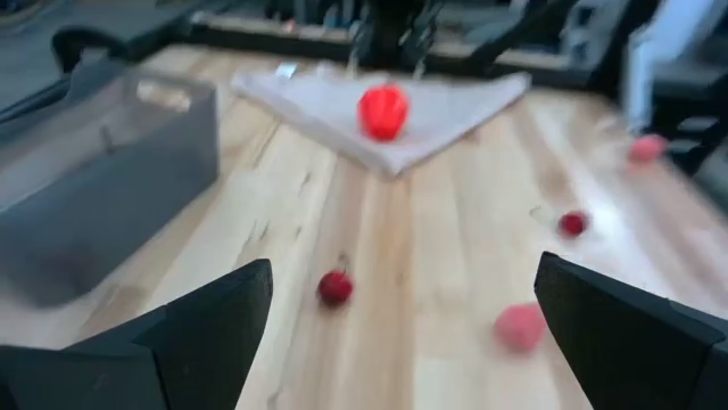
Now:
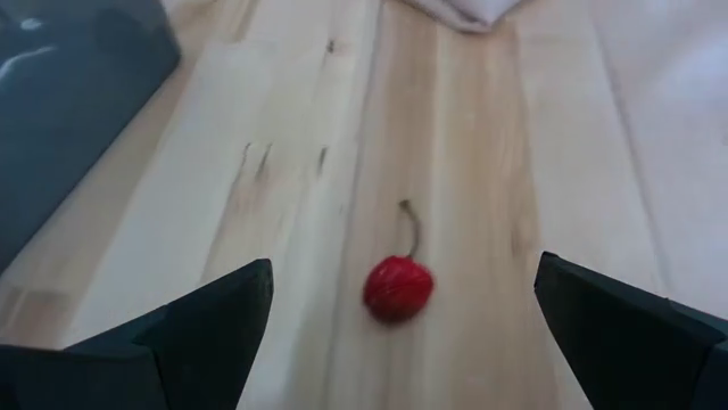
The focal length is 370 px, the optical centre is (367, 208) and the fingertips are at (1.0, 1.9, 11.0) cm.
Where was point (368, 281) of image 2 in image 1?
[321, 283]
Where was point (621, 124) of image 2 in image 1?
[460, 226]
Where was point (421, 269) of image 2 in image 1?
[349, 279]
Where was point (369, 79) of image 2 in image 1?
[327, 196]
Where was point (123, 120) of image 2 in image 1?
[183, 204]
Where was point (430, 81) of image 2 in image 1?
[361, 200]
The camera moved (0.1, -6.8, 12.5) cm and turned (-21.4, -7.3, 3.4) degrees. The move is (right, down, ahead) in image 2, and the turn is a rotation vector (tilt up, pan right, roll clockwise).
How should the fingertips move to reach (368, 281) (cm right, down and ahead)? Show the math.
In image 1: (321, 283)
Lens distortion: small
With the camera's turn undone = (321, 283) rotated by (21.4, 7.3, -3.4) degrees = (369, 144)
Disparity in y = 144 - 281 = -137 px
Pixels from centre = 144 - 208 = -64 px
Depth = (focal length × move down - pixels from centre × move ahead) / disparity = (370 × (-6.8) - (-64) × 12.5) / (-137) = (-2516 - (-800)) / (-137) = -1716 / (-137) = 12.5 cm
Right of the camera = (x - centre x) × depth / focal length = (368 - 367) × 12.5 / 370 = 0.0 cm
Down from the camera = (y - centre y) × depth / focal length = (281 - 208) × 12.5 / 370 = 2.5 cm
Offset = (right, down, depth) - fingertips = (0.0, 2.5, 12.5) - (1.0, 1.9, 11.0) = (-1.0, 0.6, 1.5) cm
Is that point where the fingertips would close? maybe
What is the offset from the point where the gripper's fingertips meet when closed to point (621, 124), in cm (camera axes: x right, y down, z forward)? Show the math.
In image 1: (460, 226)
Lens distortion: small
With the camera's turn undone = (460, 226) rotated by (21.4, 7.3, -3.4) degrees = (516, 73)
Disparity in x = 516 - 621 = -105 px
Pixels from centre = 516 - 367 = 149 px
Depth = (focal length × move right - pixels from centre × move ahead) / disparity = (370 × 0.1 - 149 × 12.5) / (-105) = (37 - 1862.5) / (-105) = -1825.5 / (-105) = 17.4 cm
Right of the camera = (x - centre x) × depth / focal length = (621 - 367) × 17.4 / 370 = 11.9 cm
Down from the camera = (y - centre y) × depth / focal length = (124 - 208) × 17.4 / 370 = -4.0 cm
Offset = (right, down, depth) - fingertips = (11.9, -4.0, 17.4) - (1.0, 1.9, 11.0) = (10.9, -5.9, 6.4) cm
Is that point where the fingertips would close? no
